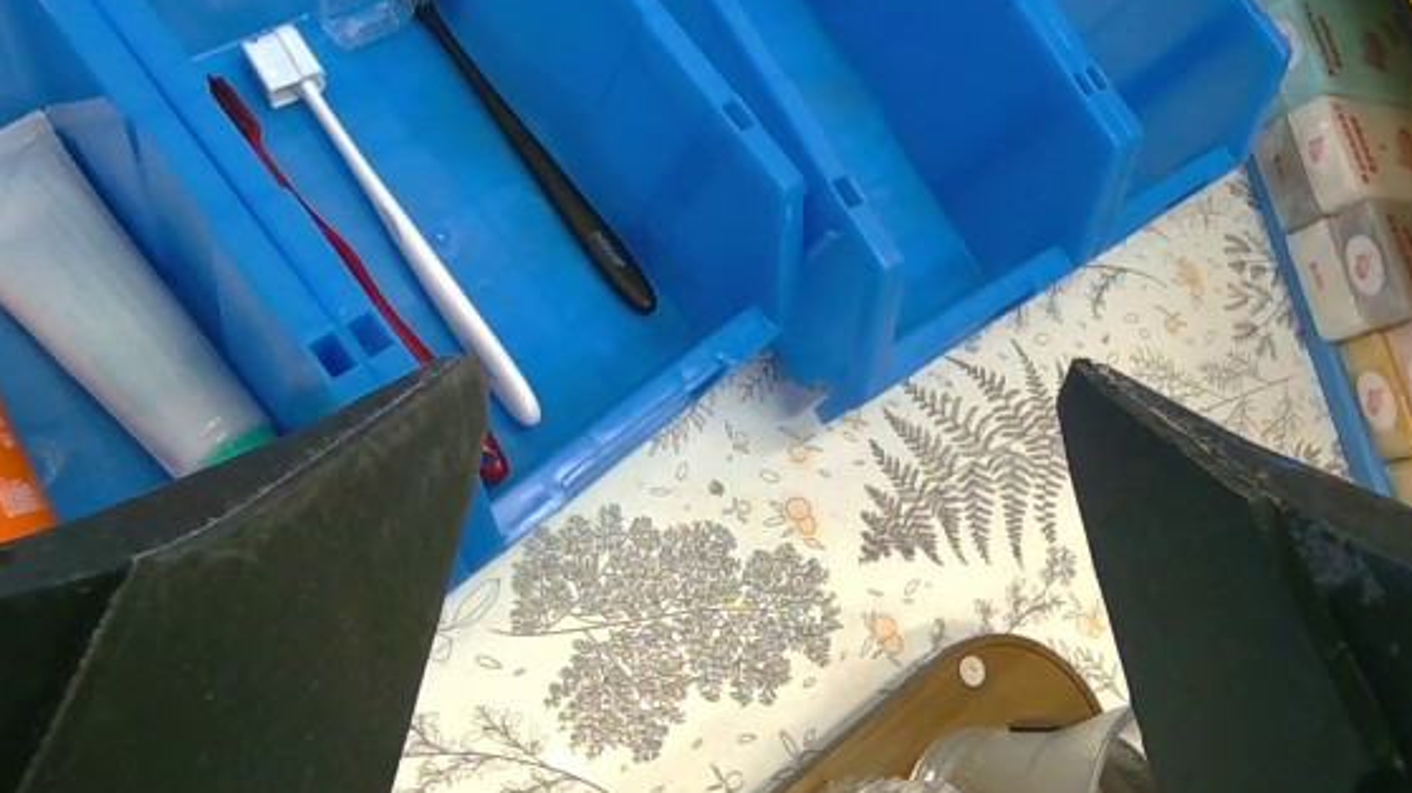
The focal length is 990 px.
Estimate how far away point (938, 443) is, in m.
0.46
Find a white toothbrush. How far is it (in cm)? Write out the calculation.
Position in the image: (284, 64)
Endpoints: (262, 33), (515, 420)
Apparent size = sqrt((515 - 262)**2 + (420 - 33)**2) = 462 px
Physical size ~ 17.8 cm
Depth = focal length * physical size / apparent size = 990 * 17.8 / 462 = 38.1 cm
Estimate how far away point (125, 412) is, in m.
0.31
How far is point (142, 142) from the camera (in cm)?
26.1
